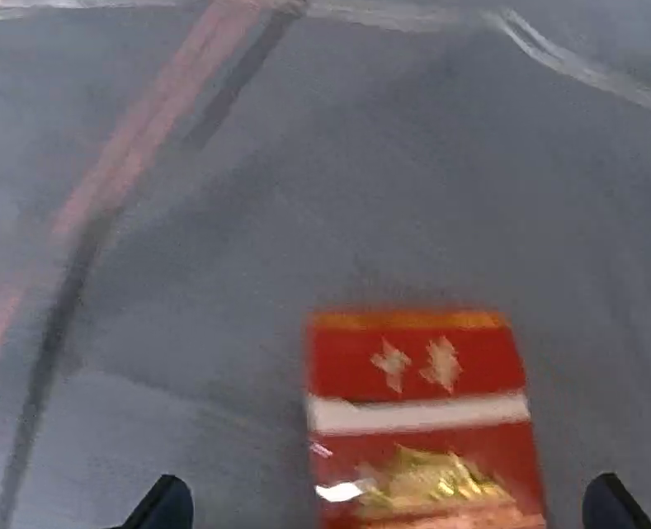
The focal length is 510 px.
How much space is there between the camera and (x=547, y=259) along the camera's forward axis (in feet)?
0.562

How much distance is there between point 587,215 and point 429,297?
0.263ft

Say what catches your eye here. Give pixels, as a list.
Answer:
- red cigarette pack [426,495]

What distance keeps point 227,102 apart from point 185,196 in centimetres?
5.4

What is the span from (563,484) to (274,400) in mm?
91

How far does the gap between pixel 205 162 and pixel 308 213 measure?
0.048 meters

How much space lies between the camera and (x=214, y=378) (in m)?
0.147

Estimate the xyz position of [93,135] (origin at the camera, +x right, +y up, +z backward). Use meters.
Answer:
(-0.102, 0.059, -0.203)

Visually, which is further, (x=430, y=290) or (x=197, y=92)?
(x=197, y=92)

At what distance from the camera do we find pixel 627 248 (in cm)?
17.6

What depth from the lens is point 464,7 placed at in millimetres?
266

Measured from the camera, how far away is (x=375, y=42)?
240 mm

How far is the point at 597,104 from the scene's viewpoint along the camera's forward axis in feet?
0.737

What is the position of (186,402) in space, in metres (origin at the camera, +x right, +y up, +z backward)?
(-0.042, -0.039, -0.143)

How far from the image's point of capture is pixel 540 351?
0.152m

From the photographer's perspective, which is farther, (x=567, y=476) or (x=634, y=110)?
(x=634, y=110)

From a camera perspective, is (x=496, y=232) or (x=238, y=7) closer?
(x=496, y=232)

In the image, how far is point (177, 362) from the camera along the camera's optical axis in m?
0.149
